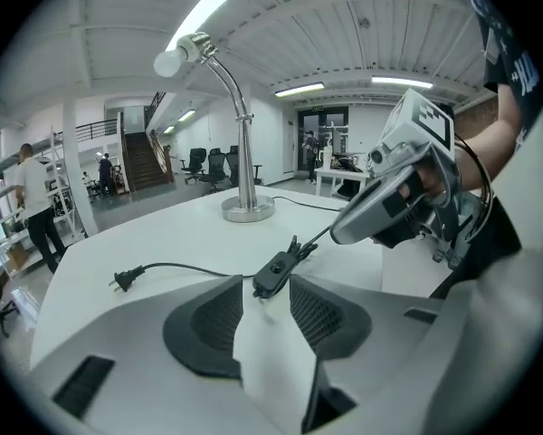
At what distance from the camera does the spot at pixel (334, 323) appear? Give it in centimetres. about 6 cm
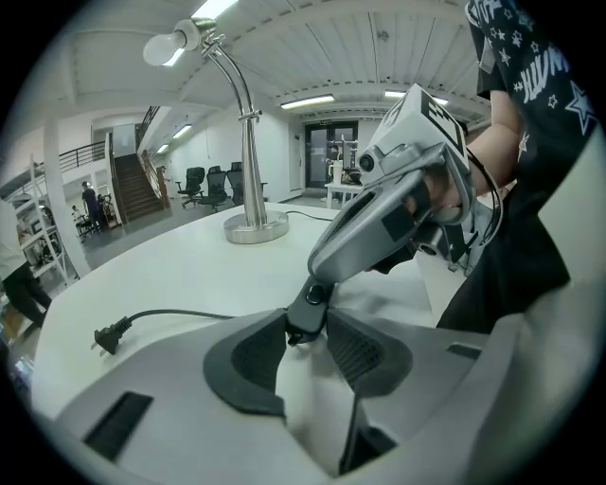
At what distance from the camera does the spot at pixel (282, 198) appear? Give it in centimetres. about 405 cm
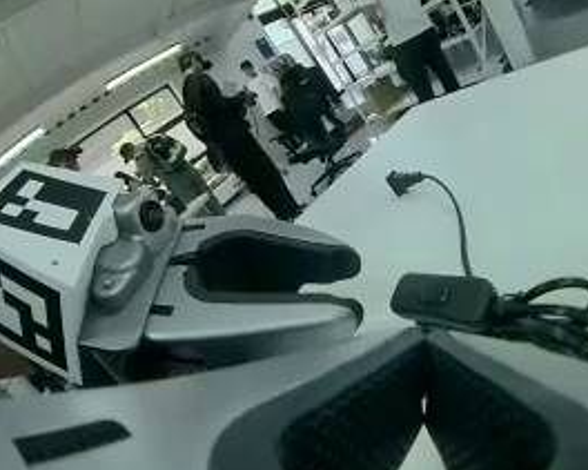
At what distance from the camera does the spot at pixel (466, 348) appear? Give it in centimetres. about 8 cm
